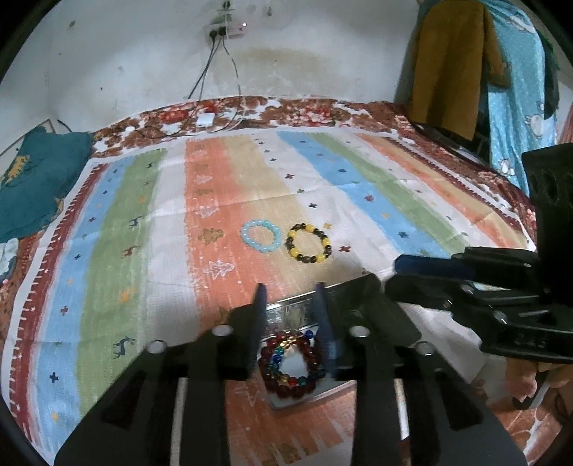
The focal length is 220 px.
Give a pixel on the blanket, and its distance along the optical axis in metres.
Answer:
(107,251), 0.280 metres

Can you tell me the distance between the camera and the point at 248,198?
42.2cm

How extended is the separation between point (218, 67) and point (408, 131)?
1.027 meters

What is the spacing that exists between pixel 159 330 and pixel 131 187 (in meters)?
0.395

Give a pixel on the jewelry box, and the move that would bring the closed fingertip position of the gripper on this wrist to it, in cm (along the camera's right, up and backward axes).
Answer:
(372,286), offset (8.7, -1.8, -8.8)

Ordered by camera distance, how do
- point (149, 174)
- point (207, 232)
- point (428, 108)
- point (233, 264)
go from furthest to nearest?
point (428, 108) → point (149, 174) → point (207, 232) → point (233, 264)

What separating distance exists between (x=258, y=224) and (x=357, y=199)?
222mm

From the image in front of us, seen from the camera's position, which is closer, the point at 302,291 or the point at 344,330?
the point at 344,330

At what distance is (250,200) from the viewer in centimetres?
41.6

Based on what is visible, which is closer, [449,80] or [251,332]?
[251,332]

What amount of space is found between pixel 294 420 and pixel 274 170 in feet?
1.626

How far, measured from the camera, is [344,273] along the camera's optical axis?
0.302m

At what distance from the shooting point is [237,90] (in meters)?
0.880

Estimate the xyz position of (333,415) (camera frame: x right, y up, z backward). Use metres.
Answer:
(0.042, -0.171, -0.158)

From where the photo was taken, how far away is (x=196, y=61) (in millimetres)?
699

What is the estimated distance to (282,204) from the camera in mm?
416

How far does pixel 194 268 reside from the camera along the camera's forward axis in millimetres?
284

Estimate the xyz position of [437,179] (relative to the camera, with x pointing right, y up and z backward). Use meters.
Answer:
(0.513, 0.201, -0.629)

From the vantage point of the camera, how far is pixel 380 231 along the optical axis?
0.373 m
